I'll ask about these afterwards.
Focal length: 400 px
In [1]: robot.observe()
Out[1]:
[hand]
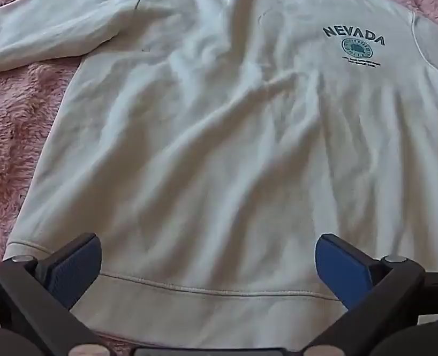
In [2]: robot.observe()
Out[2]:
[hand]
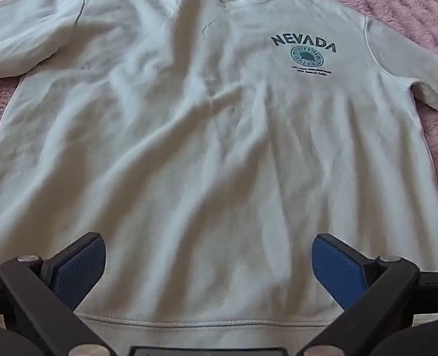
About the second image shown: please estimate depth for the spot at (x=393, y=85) 19.7 in
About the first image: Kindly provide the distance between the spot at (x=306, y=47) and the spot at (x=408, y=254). 11.8 in
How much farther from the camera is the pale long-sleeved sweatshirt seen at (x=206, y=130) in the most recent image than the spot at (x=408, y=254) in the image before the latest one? 2.5 in
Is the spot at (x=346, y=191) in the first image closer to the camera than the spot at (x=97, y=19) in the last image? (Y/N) Y
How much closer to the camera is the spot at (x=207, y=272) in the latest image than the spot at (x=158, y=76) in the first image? 4.6 in
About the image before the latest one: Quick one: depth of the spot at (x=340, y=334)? 2.7 in
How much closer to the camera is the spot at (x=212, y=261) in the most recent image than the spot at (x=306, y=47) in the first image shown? 7.1 in
